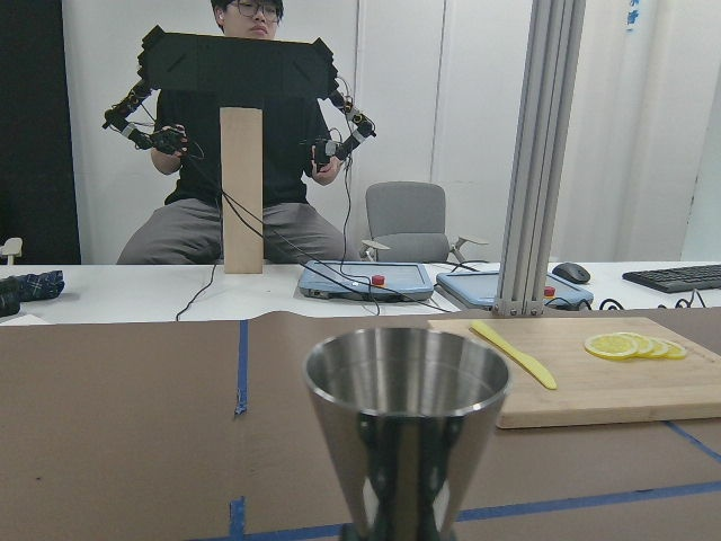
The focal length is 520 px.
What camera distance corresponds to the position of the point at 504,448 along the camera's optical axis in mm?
450

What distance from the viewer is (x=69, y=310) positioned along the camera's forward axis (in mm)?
1011

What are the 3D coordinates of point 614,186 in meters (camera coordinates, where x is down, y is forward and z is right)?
(-0.442, 2.661, 1.288)

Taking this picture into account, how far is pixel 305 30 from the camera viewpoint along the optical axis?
239.7cm

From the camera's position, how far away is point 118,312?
1011 millimetres

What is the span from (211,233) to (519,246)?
105.5 cm

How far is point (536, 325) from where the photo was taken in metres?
0.699

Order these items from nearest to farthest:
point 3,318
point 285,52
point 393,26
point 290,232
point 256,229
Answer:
point 3,318 < point 285,52 < point 256,229 < point 290,232 < point 393,26

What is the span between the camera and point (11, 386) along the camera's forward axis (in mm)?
513

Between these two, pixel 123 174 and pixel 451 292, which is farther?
pixel 123 174

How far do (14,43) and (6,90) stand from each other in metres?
0.188

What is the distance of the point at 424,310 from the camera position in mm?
1100

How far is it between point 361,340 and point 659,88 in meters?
2.737

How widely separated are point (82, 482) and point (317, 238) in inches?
46.56

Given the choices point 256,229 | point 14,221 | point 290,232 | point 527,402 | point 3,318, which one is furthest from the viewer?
point 14,221

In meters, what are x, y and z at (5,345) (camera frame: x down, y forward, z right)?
(0.083, 0.603, -0.412)

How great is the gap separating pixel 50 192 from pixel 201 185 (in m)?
0.995

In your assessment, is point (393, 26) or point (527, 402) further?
point (393, 26)

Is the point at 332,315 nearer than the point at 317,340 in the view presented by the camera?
No

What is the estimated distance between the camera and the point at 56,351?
59.3 centimetres

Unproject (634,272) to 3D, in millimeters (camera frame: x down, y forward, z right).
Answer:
(-4, 1431, 748)

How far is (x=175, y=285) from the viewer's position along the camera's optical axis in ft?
3.910

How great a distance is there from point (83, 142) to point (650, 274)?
2272mm
